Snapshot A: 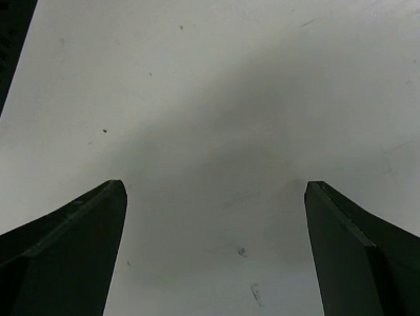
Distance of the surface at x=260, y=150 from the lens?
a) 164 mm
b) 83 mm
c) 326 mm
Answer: a) 164 mm
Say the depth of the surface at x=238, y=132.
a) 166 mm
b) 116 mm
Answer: a) 166 mm
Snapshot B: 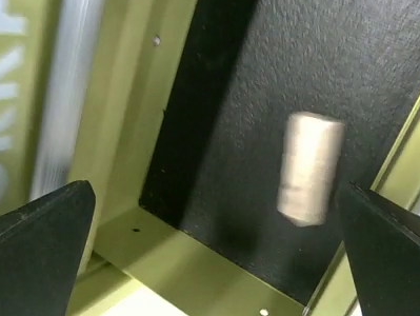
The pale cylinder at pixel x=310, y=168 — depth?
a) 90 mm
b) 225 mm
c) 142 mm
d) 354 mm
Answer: b) 225 mm
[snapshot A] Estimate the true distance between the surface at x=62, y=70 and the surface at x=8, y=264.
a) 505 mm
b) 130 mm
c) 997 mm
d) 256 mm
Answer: b) 130 mm
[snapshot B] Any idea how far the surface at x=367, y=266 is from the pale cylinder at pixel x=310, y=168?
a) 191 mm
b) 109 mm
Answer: b) 109 mm
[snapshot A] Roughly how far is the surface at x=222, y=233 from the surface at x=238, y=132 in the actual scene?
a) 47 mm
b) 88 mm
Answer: a) 47 mm
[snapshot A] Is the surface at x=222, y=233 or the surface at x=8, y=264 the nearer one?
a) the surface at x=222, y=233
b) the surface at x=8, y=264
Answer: b) the surface at x=8, y=264
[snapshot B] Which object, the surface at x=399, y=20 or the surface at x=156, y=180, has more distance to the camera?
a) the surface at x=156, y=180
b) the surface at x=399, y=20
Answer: a) the surface at x=156, y=180
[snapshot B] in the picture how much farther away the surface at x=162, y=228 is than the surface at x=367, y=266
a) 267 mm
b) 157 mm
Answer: b) 157 mm
